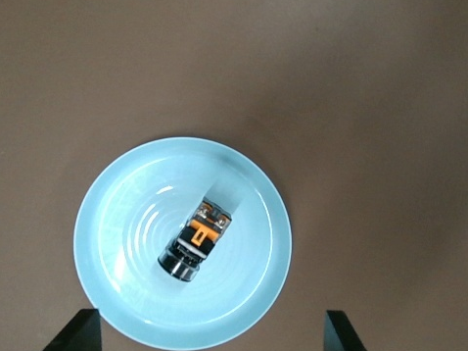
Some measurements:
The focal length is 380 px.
Would a 9.7 centimeters advance of the TCP along its approach vector fall short of the blue plate at (141, 200)? yes
Report the horizontal and vertical correction that brings the gripper in line with the blue plate at (141, 200). (Unit: cm) It needs 7.3 centimeters to the left and 3.6 centimeters up.
Compute the displacement from the fingertips to the component at (189, 249) in the end-effector frame. (Unit: cm) Estimate: 2.8 centimeters to the left, 0.0 centimeters up and 14.1 centimeters forward.
